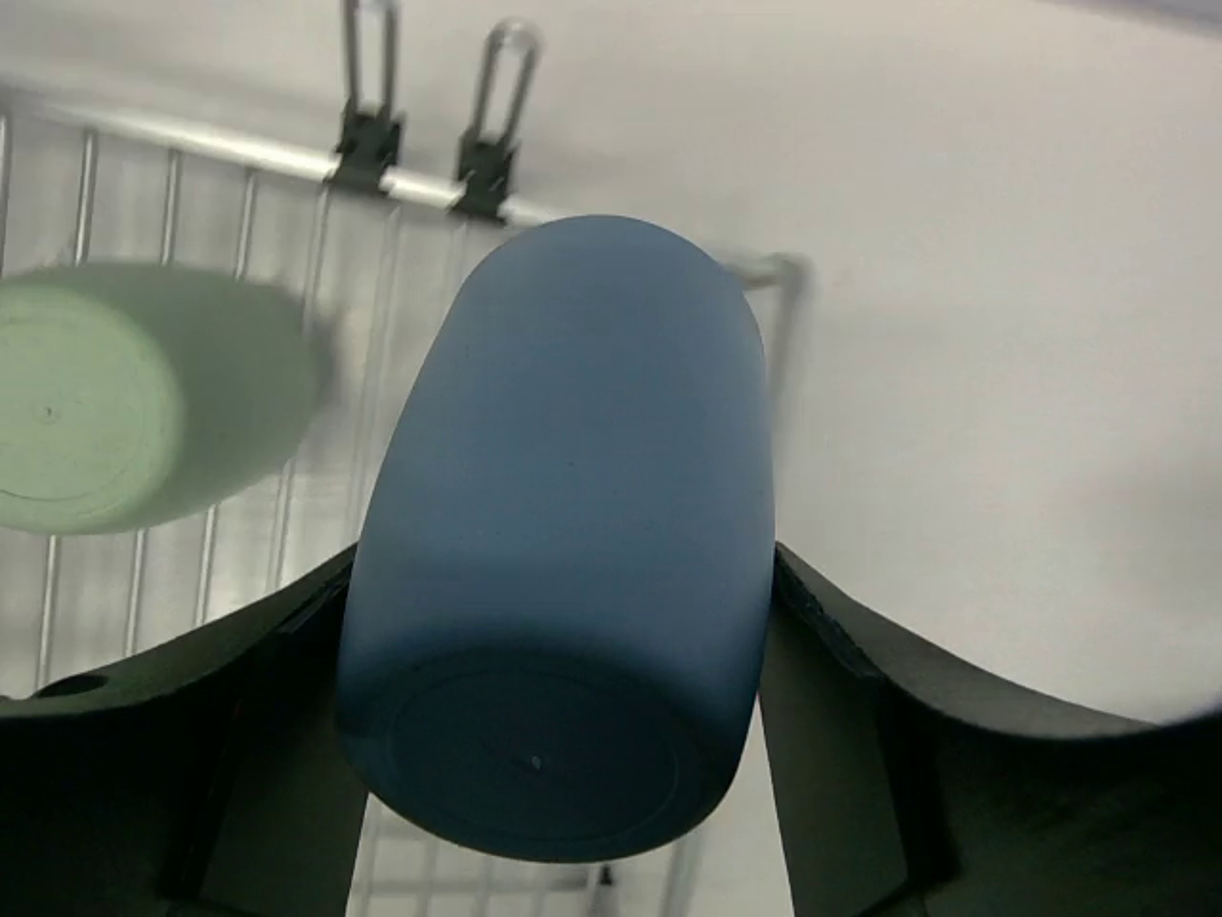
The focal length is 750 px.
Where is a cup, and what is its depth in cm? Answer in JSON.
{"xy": [564, 516], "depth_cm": 9.7}
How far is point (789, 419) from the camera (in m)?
0.360
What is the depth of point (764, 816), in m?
0.391
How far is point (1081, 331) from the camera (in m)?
0.394
